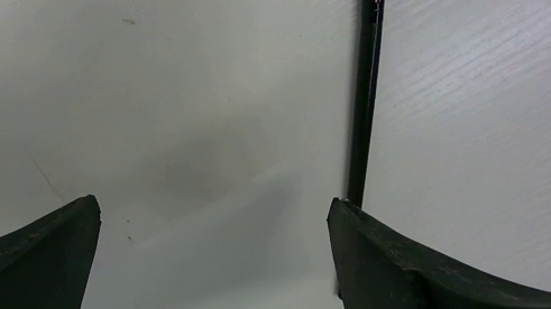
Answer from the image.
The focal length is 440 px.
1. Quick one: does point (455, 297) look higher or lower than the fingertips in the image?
Lower
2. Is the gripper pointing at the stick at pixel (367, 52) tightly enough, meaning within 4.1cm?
No
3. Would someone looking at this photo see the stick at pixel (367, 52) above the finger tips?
Yes
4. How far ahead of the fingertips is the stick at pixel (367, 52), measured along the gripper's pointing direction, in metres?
0.048m
